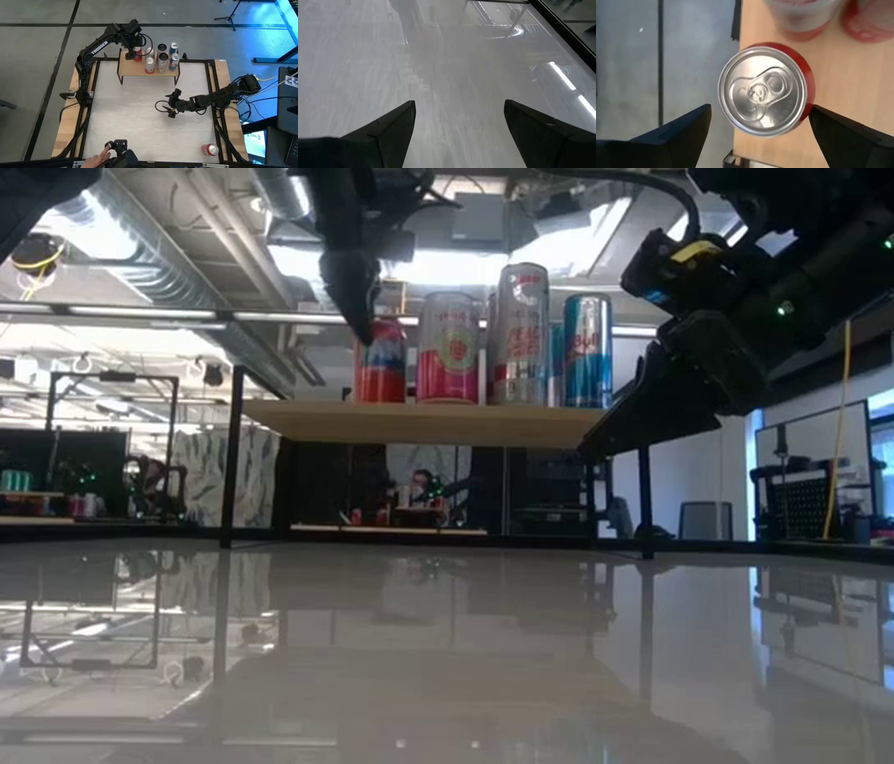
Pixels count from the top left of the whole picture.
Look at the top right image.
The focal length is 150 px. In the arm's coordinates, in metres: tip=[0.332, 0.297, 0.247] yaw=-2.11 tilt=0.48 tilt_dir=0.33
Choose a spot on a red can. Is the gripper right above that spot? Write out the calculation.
Red can: at (766, 91)
Where the gripper would land: (760, 111)
Error right in the picture ≈ 0.009 m
Error up in the picture ≈ 0.016 m
Picture right, in the arm's axes = (cos(yaw), sin(yaw)) = (cos(-2.11), sin(-2.11)) = (-0.513, -0.858)
Picture up, in the arm's axes = (-sin(yaw), cos(yaw)) = (0.858, -0.513)
Move = error right × picture right + error up × picture up = 0.009 × (-0.513, -0.858) + 0.016 × (0.858, -0.513) = (0.009, -0.016) m
Goal = tip + move = (0.332, 0.297) + (0.009, -0.016) = (0.341, 0.281) m
Distance to move = √(0.009² + (-0.016)²) = 0.018 m
Lined up (within 0.02 m)? 0.018 < 0.02, so yes
